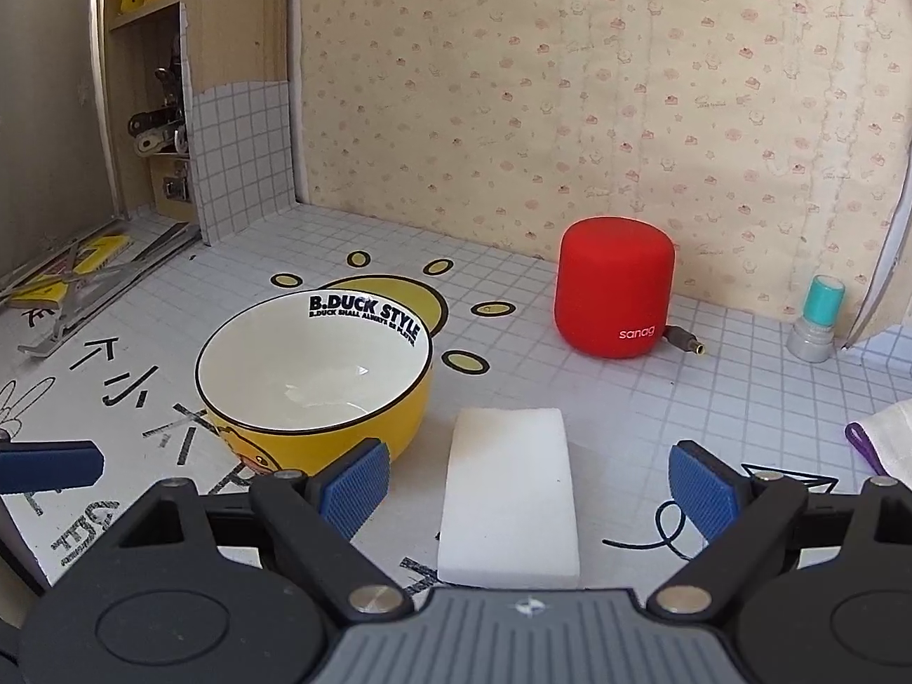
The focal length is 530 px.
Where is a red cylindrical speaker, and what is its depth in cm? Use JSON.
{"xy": [614, 262], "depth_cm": 31.9}
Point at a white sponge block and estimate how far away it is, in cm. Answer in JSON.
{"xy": [509, 527], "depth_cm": 21.4}
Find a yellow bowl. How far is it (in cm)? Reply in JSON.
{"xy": [303, 375], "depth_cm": 27.0}
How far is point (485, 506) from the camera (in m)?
0.223
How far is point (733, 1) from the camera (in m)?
0.309
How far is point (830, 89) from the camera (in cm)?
31.2
